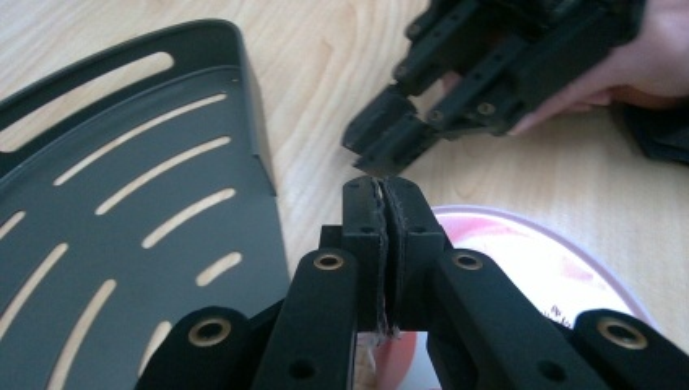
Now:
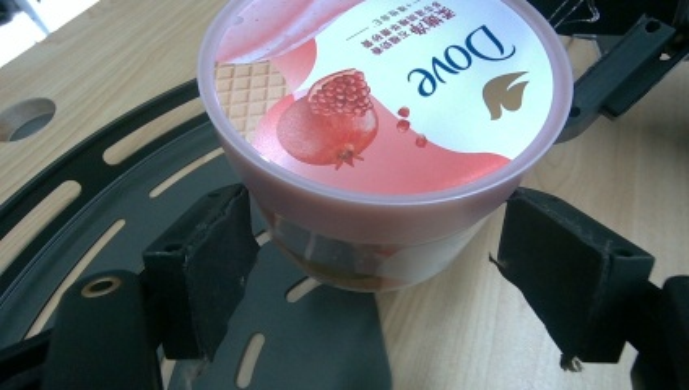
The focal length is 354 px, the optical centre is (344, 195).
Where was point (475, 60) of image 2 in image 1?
out of view
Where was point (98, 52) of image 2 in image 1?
[1, 32]
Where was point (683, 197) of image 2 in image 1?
[605, 156]
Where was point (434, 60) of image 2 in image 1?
out of view
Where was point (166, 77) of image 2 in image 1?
[80, 57]
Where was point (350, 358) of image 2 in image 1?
hidden
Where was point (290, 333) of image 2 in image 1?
hidden
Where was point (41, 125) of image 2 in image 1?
out of view
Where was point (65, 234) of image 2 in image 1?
out of view
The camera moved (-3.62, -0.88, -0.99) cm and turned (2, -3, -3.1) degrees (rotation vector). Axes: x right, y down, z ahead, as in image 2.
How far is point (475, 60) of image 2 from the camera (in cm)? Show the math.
Match in image 1: out of view, so can't triangulate
Depth ~ 8.0 cm
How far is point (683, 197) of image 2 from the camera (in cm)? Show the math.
Match in image 1: (605, 156)
Lens distortion: small
Without the rotation = (605, 156) rotated by (-2, 3, 3.1) degrees = (636, 182)
Disparity in x = 636 - 683 = -47 px
Pixels from centre = 636 - 344 = 292 px
Depth = (focal length * move right - pixels from centre * move ahead) / disparity = (354 * (-3.62) - 292 * (-0.99)) / (-47) = (-1281.48 - (-289.08)) / (-47) = -992.4 / (-47) = 21.1 cm
